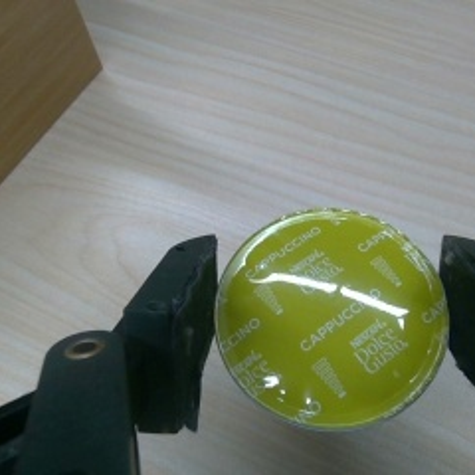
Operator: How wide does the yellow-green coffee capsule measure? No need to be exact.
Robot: 48 mm
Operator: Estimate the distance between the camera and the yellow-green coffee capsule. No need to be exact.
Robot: 87 mm
